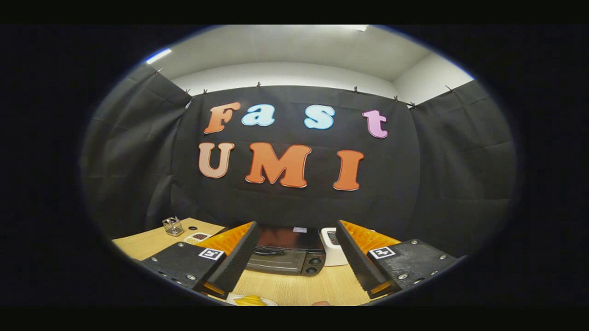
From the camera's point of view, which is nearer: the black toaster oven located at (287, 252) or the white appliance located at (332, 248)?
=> The black toaster oven.
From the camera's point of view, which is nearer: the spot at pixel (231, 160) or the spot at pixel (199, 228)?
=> The spot at pixel (199, 228).
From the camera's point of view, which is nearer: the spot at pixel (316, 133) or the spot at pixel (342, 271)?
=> The spot at pixel (342, 271).
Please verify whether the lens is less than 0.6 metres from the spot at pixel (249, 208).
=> No.
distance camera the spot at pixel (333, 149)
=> 0.996 metres.
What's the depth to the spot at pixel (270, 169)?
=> 0.987 metres.
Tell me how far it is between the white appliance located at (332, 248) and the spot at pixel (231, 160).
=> 0.916 metres.
